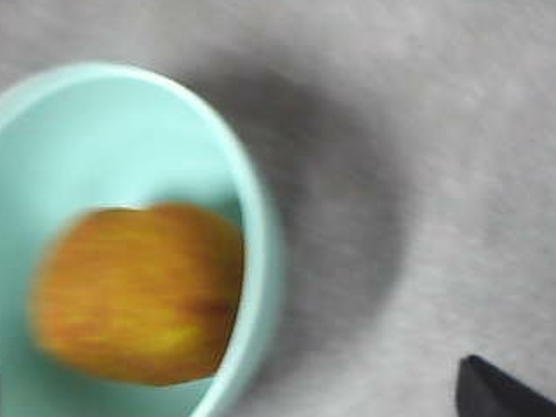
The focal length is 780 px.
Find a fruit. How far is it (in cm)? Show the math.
Pixel: (138, 285)
Endpoints: (121, 378), (150, 207)
Span in the image = sqrt((150 - 121)^2 + (378 - 207)^2) = 173 px
Real span ≈ 5.1 cm
Distance = focal length * real span / span in the image = 780 * 5.1 / 173 = 23.0 cm
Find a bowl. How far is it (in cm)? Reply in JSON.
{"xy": [80, 138], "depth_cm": 25.5}
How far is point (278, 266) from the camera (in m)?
0.236
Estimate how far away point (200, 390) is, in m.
0.247
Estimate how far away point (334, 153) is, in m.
0.251
